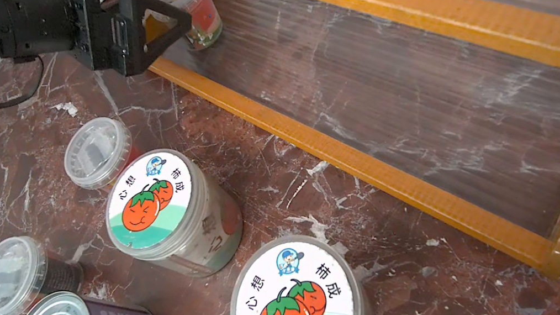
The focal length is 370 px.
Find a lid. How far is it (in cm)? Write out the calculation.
Position in the image: (99, 148)
Opposite edges: (77, 184), (116, 120)
Size in the image = sqrt((116 - 77)^2 + (184 - 120)^2) = 75 px
Physical size ≈ 6.9 cm
Distance from the camera = focal length * physical size / size in the image = 370 * 6.9 / 75 = 34.0 cm
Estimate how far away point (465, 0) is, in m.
0.185
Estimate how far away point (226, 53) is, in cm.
44.8
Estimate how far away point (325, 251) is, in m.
0.234
